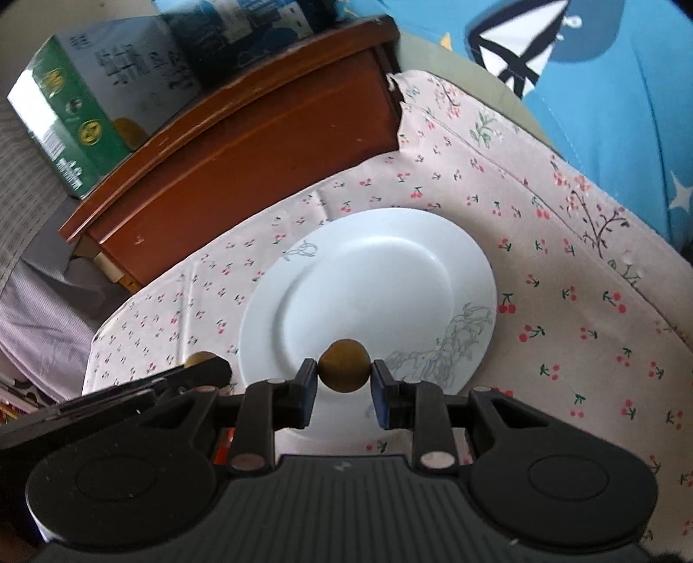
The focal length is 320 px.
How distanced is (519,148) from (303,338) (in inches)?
8.20

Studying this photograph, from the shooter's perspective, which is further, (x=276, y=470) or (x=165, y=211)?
(x=165, y=211)

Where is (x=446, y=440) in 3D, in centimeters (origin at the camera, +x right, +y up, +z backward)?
(2.3, -3.3, -6.4)

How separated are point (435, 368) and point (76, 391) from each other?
0.758 m

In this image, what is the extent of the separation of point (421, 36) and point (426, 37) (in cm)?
1.1

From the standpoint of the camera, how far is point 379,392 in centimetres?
10.7

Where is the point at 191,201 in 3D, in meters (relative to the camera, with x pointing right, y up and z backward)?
(-0.185, 0.110, -0.356)

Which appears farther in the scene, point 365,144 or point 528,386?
point 365,144

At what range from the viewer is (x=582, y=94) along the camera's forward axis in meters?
0.095

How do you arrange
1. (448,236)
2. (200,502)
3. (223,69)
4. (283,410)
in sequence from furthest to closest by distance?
(223,69) → (448,236) → (283,410) → (200,502)

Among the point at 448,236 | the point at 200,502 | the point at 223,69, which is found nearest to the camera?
the point at 200,502

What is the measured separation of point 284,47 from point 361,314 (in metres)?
0.440

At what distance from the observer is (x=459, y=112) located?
22.0 centimetres

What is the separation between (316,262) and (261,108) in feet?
0.589

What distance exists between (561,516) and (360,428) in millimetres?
166

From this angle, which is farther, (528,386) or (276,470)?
(528,386)

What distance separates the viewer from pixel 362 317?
0.239 m

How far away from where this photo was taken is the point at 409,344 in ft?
0.686

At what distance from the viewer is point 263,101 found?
0.959 ft

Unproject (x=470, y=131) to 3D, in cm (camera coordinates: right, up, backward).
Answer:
(10.2, 12.6, -21.9)

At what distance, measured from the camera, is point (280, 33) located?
37.9 centimetres

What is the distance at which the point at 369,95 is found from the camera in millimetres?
313

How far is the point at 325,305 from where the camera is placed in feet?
0.855
